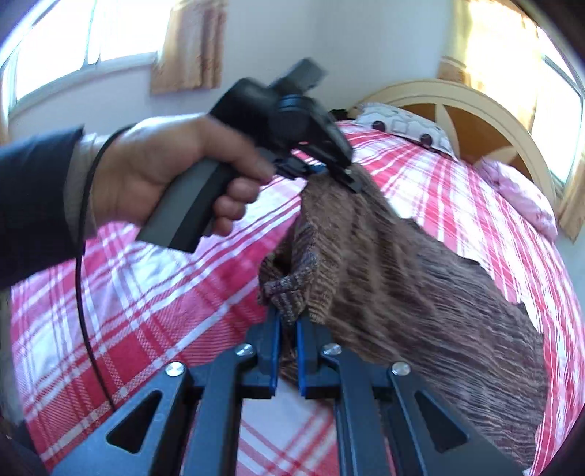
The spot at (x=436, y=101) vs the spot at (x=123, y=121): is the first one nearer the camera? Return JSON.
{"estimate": false}
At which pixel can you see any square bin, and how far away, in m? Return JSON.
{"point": null, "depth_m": null}
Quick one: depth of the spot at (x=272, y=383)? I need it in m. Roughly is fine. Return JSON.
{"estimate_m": 0.07}
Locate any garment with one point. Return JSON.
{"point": [402, 286]}
